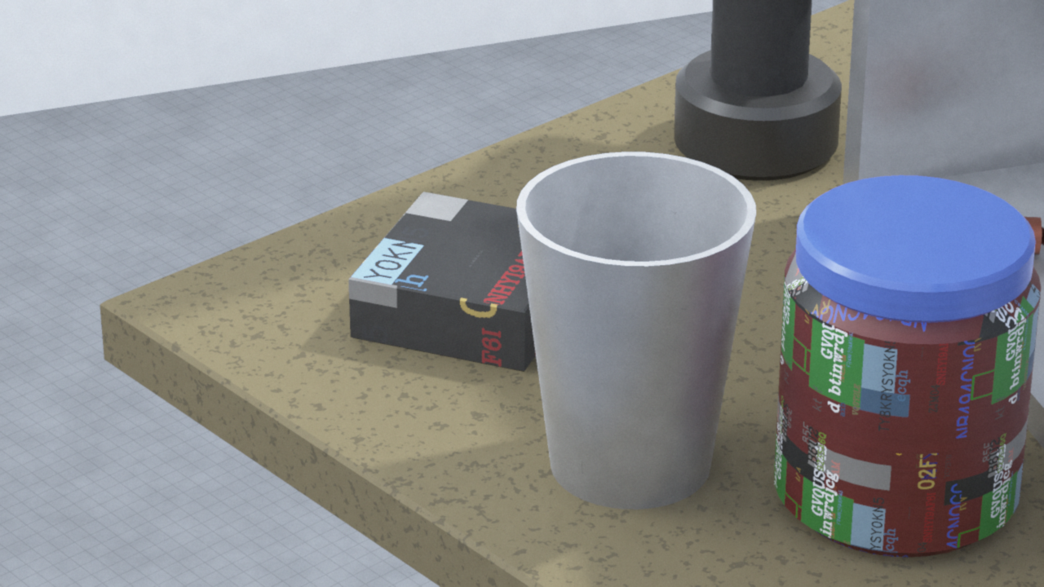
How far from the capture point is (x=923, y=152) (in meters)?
1.249

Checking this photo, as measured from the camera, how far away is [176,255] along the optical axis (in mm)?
3148

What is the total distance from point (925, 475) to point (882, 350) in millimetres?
52

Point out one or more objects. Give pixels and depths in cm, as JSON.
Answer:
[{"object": "box", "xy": [448, 284], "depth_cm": 115.5}, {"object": "jar", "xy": [906, 365], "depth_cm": 99.9}]

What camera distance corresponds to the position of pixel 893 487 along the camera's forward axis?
1.024 meters

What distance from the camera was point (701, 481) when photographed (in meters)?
1.082

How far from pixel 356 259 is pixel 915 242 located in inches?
11.62

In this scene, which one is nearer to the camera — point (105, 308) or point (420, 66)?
point (105, 308)

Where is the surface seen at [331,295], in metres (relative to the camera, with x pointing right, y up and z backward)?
(-0.077, -0.001, -1.204)

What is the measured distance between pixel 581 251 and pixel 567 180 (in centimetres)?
3.0

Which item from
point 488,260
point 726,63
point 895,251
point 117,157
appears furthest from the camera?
point 117,157

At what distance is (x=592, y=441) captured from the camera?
105.7 cm

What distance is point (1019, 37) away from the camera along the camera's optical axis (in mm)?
1235

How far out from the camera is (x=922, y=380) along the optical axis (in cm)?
100.2

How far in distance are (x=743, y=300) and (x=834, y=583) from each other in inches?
7.70

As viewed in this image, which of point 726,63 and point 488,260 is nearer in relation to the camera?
point 488,260

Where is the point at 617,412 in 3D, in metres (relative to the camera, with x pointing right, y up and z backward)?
(0.033, -0.042, -1.045)

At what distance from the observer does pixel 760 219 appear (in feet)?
4.131
